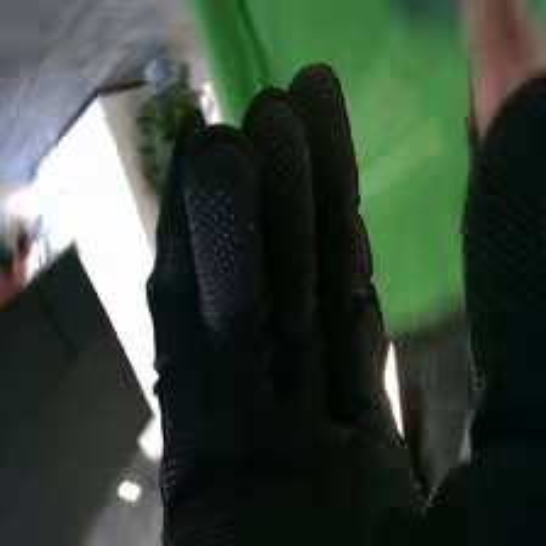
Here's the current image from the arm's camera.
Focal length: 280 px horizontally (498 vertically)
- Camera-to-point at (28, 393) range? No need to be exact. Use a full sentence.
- The depth of the point at (28, 393) is 57 cm.
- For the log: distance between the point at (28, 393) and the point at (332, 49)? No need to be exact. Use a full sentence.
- The distance of the point at (28, 393) from the point at (332, 49) is about 125 cm.
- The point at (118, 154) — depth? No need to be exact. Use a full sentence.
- The distance between the camera and the point at (118, 154) comes out to 273 cm.
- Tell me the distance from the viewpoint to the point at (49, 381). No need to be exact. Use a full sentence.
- The estimated depth of the point at (49, 381) from the camera is 59 cm.
